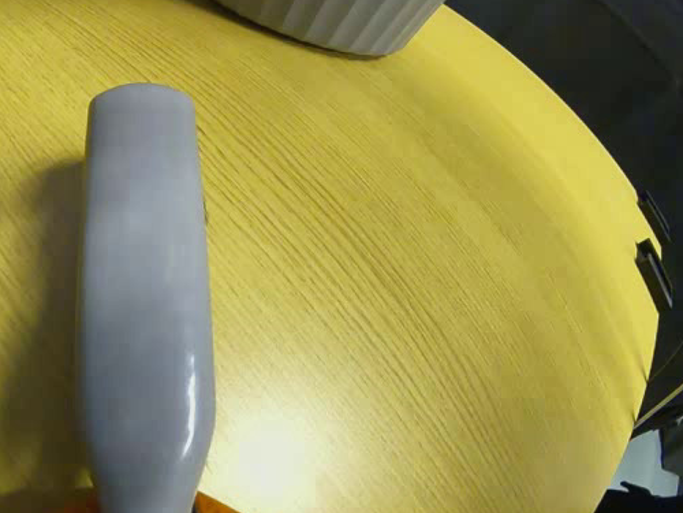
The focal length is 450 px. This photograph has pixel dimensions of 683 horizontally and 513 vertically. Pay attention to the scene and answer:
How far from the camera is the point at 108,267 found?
100 millimetres

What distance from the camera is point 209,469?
5.93 inches

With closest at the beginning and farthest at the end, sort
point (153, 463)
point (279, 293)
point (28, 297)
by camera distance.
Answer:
point (153, 463) → point (28, 297) → point (279, 293)

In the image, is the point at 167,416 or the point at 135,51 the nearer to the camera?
the point at 167,416

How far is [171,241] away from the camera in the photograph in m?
0.110

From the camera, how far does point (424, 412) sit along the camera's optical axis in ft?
0.721

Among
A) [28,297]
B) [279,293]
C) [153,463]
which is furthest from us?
[279,293]

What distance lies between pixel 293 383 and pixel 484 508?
0.166 m

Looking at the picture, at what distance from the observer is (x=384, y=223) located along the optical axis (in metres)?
0.258

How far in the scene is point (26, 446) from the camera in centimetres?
11.5

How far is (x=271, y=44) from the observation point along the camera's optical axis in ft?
0.969

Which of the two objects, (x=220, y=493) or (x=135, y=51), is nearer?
(x=220, y=493)

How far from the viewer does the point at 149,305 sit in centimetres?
10.0

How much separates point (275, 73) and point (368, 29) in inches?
3.68

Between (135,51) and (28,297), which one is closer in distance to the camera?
(28,297)

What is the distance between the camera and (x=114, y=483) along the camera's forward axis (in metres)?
0.082

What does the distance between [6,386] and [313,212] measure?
176 millimetres

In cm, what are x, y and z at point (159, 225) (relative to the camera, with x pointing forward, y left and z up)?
(11.0, 4.8, 1.0)

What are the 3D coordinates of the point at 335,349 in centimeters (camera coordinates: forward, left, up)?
(20.5, 0.2, -4.9)

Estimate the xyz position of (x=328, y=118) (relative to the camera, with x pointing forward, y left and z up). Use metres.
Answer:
(0.279, 0.002, 0.102)

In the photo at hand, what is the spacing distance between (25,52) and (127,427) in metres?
0.257

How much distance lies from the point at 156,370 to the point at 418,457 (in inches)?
6.60

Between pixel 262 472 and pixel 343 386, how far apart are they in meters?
0.059
